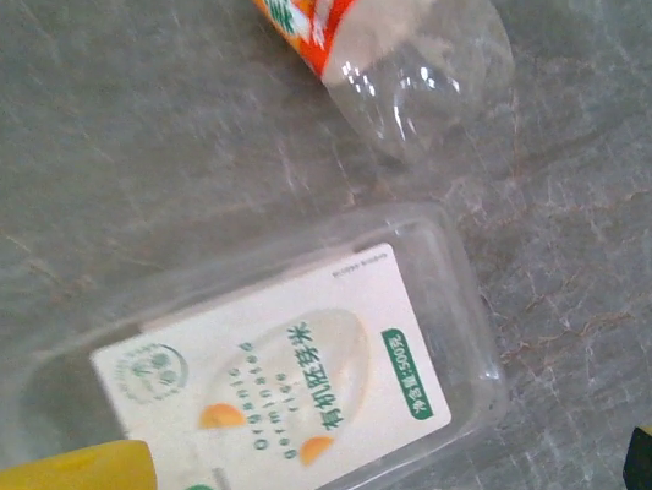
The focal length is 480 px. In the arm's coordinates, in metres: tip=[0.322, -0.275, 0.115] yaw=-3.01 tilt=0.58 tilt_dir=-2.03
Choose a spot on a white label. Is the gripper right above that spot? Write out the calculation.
White label: at (302, 384)
Spot straight below the gripper: (331, 396)
Offset right in the picture ≈ -0.008 m
Offset up in the picture ≈ 0.005 m
Picture right, in the arm's axes = (cos(yaw), sin(yaw)) = (cos(-3.01), sin(-3.01)) = (-0.991, -0.131)
Picture up, in the arm's axes = (-sin(yaw), cos(yaw)) = (0.131, -0.991)
Move = offset right × picture right + offset up × picture up = -0.008 × (-0.991, -0.131) + 0.005 × (0.131, -0.991) = (0.009, -0.004) m
New position = tip + move = (0.322, -0.275) + (0.009, -0.004) = (0.331, -0.279) m
Distance to move = √(0.009² + (-0.004)²) = 0.010 m
Lined up (within 0.02 m)? 0.010 < 0.02, so yes
